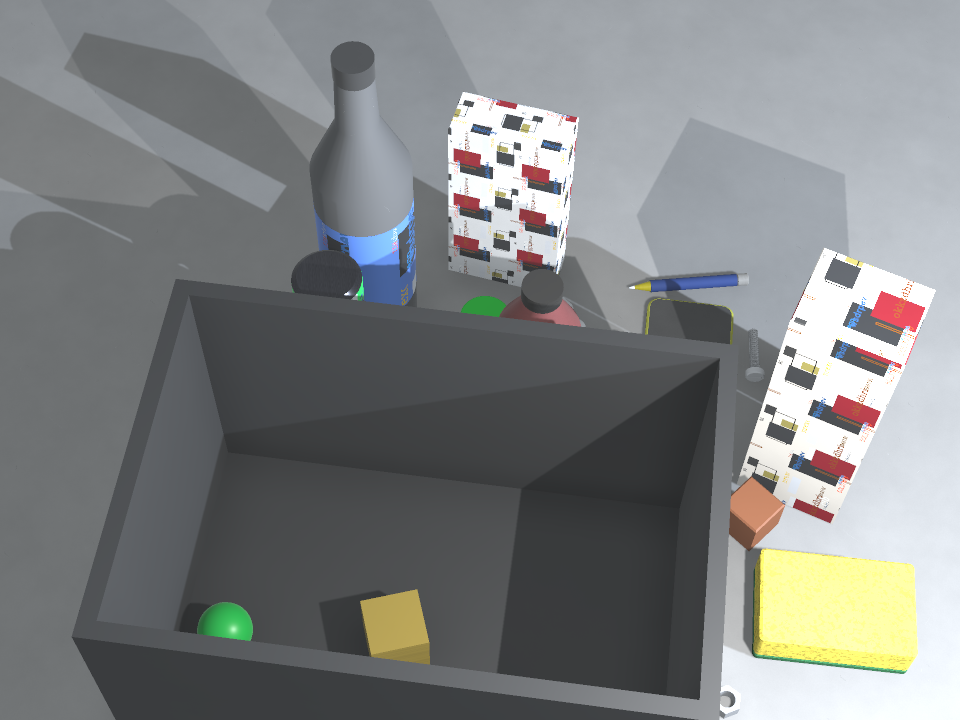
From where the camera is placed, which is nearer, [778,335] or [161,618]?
[161,618]

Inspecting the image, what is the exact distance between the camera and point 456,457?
1190 millimetres

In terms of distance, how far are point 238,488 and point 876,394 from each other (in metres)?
0.489

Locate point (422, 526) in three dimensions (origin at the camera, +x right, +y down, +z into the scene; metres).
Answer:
(-0.044, 0.128, 1.200)

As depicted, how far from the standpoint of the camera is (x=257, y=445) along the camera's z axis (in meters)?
1.217

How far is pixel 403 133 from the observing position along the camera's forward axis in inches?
55.70

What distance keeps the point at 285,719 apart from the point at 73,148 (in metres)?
0.631

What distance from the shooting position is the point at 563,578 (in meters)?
1.179

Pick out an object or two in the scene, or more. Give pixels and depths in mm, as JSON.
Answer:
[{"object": "nut", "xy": [734, 698], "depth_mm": 1126}, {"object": "sponge", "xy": [834, 611], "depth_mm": 1132}]

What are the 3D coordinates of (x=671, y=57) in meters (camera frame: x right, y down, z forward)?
(0.180, -0.284, 1.470)

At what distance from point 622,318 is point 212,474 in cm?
36.6

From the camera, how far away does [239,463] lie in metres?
1.227

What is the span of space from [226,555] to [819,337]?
472mm

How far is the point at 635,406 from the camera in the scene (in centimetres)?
109.4

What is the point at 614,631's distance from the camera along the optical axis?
1157 millimetres

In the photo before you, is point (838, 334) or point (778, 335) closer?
point (838, 334)

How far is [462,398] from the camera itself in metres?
1.116

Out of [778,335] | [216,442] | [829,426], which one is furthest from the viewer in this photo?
[778,335]
